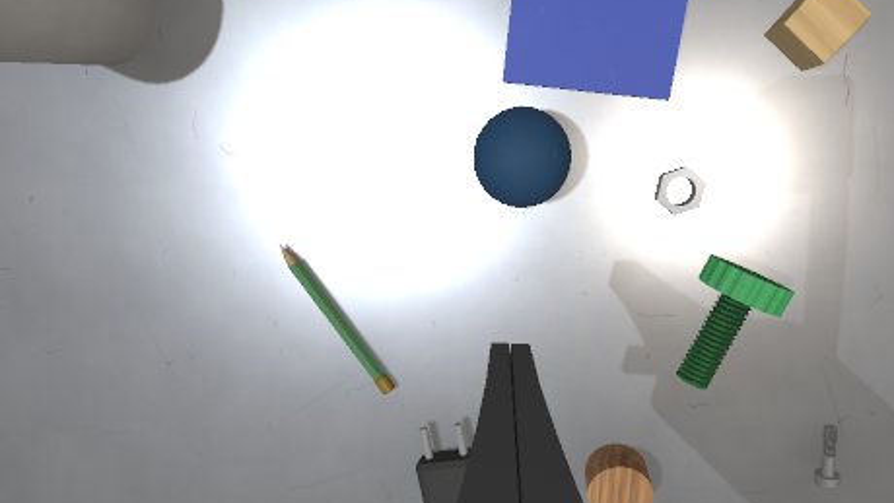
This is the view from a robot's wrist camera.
the cube near (x=817, y=24) vs the bolt near (x=729, y=315) nearest fingers: the bolt
the cylinder near (x=618, y=484) L/R of the jaws: right
the ball near (x=521, y=156) camera distance: 8.8 inches
L/R offset from the gripper to the plug near (x=442, y=480): 1.2 inches left
distance from camera to the cylinder near (x=618, y=484): 10.9 inches
TCP lateral offset to the surface at (x=739, y=127): 4.3 inches right
the nut near (x=688, y=201) separation from fingertips: 5.7 inches
